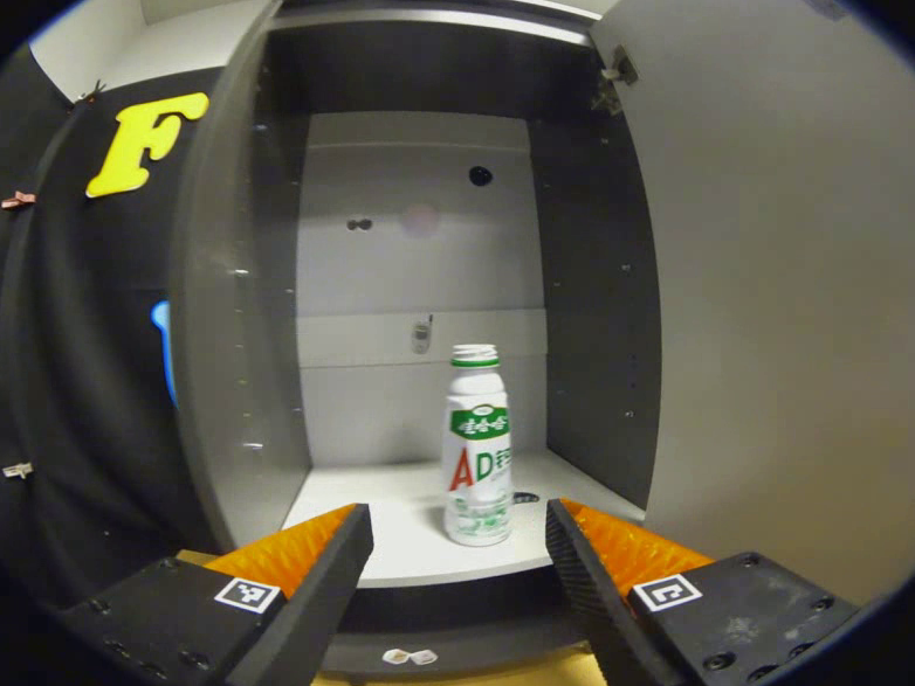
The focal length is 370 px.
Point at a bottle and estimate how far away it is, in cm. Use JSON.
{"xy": [479, 448], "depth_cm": 27.8}
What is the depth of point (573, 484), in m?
0.405
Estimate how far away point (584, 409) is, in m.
0.440
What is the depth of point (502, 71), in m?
0.383
